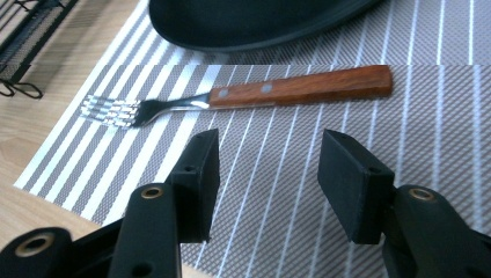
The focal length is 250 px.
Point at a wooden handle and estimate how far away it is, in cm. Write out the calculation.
Position in the image: (360, 82)
Edge pixels: (209, 102), (390, 79)
Apparent size = √((390 - 209)² + (102 - 79)²) = 182 px
True size ≈ 10.3 cm
Depth = focal length · true size / apparent size = 250 · 10.3 / 182 = 14.1 cm
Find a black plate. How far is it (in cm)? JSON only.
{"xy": [206, 26], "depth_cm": 20.3}
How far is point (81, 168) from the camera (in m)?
0.19
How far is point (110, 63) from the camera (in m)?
0.24
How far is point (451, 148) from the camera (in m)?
0.11
